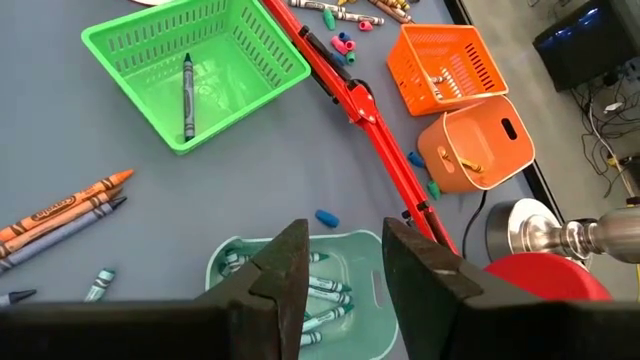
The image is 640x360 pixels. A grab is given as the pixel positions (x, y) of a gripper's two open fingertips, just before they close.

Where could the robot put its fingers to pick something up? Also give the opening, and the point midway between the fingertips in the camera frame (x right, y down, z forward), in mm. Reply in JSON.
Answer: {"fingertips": [[448, 94], [460, 122]], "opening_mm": 42, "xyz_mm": [182, -95, 437]}

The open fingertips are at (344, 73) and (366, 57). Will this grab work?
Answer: No

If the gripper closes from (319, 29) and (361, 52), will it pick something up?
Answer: Yes

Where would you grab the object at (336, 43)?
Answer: [[330, 57], [357, 44]]

